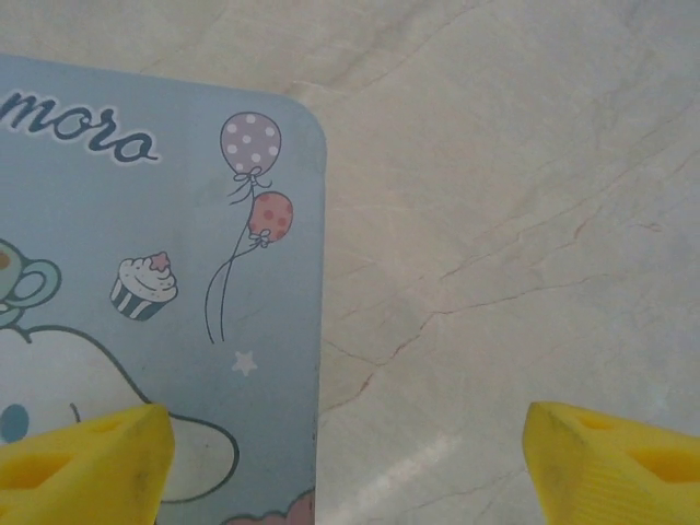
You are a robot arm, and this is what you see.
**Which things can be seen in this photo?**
A flat illustrated mat or board, a marble-look surface and two gripper fingers

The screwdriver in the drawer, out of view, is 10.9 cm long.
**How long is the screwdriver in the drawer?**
10.9 cm

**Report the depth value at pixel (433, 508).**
19.0 cm.

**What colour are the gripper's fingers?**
Yellow

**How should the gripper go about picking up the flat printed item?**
Grip it gently by an edge

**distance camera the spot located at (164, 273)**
10.3 cm.

